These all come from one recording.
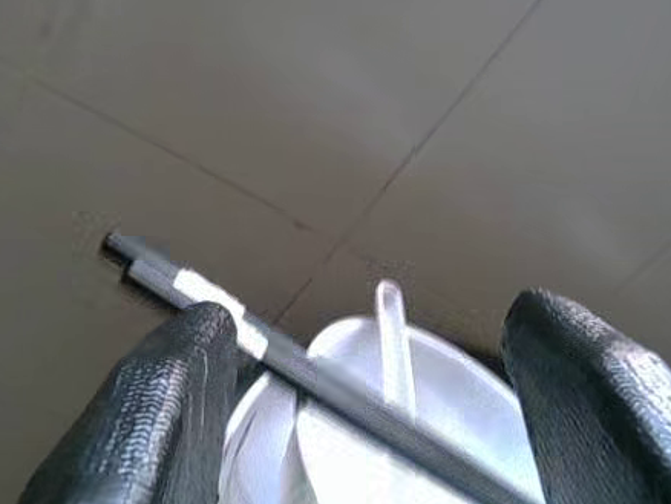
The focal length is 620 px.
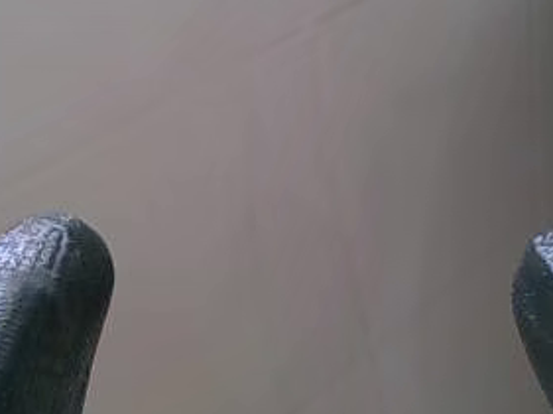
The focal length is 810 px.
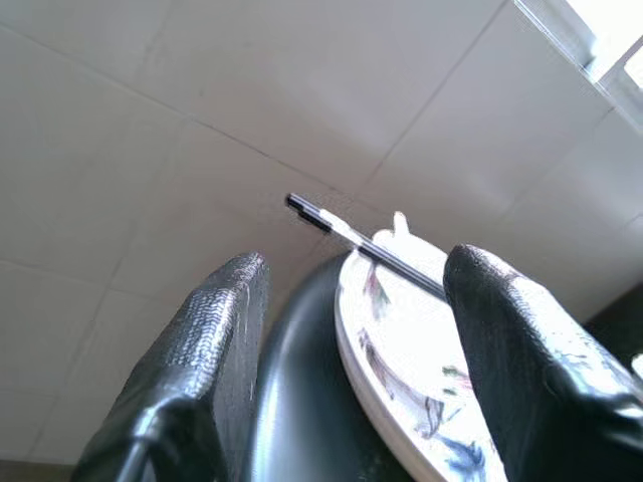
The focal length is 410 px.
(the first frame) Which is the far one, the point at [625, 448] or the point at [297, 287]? point at [297, 287]
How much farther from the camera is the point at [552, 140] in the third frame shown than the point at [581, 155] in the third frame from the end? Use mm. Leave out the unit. 66
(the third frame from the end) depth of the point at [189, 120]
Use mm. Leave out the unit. 358
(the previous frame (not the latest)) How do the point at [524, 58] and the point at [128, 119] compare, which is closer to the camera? point at [128, 119]
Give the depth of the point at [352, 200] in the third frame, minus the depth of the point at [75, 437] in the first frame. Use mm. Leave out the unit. 419
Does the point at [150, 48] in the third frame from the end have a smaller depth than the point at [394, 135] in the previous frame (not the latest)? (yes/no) Yes
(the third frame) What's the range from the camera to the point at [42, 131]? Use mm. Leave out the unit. 374
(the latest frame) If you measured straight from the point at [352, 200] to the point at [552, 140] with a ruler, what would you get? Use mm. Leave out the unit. 242
